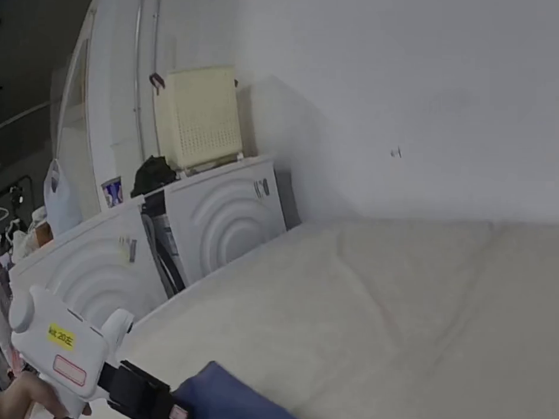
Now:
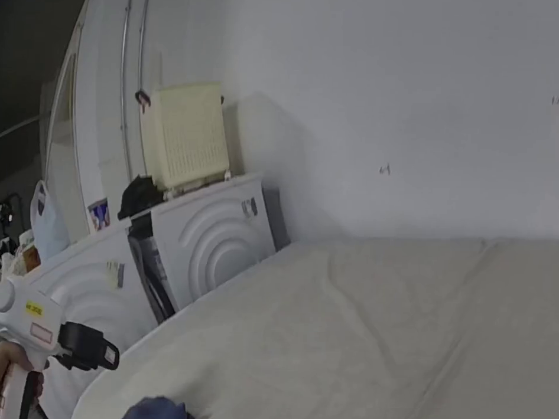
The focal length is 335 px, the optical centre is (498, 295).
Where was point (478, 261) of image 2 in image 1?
[485, 243]
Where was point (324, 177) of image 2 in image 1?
[336, 159]
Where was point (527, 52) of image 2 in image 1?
[539, 40]
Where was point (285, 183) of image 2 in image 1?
[297, 164]
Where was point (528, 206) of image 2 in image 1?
[536, 191]
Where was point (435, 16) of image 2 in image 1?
[448, 3]
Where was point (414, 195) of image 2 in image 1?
[424, 178]
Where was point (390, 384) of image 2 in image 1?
[394, 353]
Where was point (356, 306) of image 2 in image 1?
[364, 282]
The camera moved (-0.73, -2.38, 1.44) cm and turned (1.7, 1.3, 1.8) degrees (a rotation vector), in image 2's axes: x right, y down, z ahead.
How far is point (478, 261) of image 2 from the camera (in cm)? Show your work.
In image 1: (485, 243)
Lens distortion: small
With the camera's turn undone = (485, 243) rotated by (-1.7, -1.3, -1.8) degrees = (476, 254)
Parallax in y = 254 − 261 = -7 px, too small to triangulate
Estimated depth ≈ 92.4 cm
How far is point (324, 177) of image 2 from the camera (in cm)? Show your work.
In image 1: (336, 159)
Lens distortion: too large to triangulate
Estimated depth ≈ 124.5 cm
